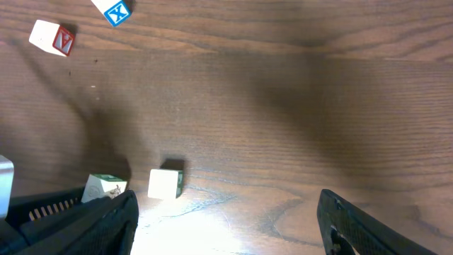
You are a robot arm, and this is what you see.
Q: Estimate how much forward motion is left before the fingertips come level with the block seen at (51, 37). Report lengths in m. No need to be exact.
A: I'd say 0.22 meters.
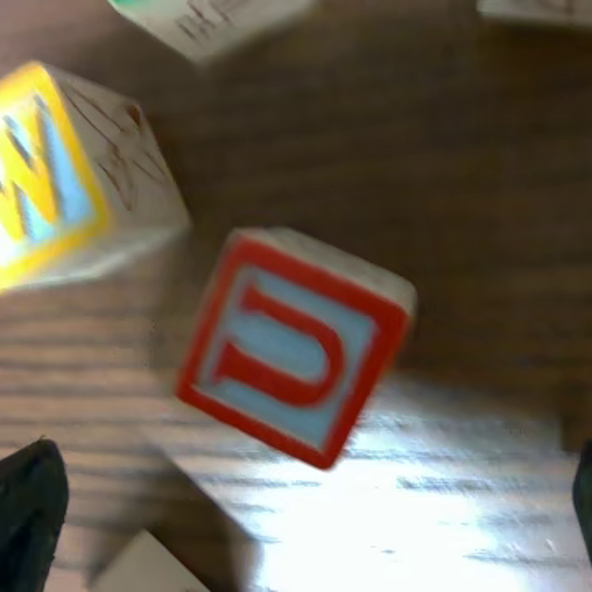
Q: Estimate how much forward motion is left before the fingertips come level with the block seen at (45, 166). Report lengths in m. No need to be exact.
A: I'd say 0.02 meters.
